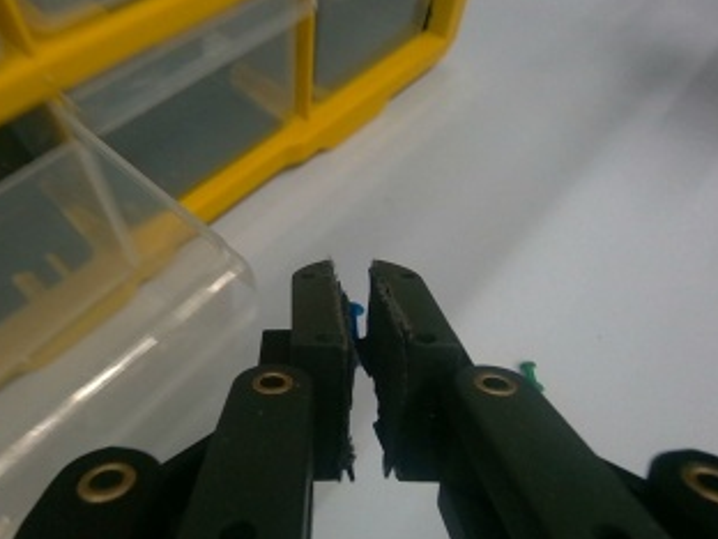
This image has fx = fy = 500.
What's the camera depth reading for the surface at 645,63, in meters? Answer in JSON.
Answer:
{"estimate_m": 0.383}
Depth estimate for the surface at 14,226, please. Measure in meters. Answer in JSON.
Answer:
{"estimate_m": 0.145}
Checking: how far is the surface at 463,42 from my camera right now, in meters? Answer in JSON.
Answer:
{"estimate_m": 0.376}
Would you say the surface at 525,434 lies more than 0.1 m from where the camera is? Answer in JSON.
Answer:
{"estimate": false}
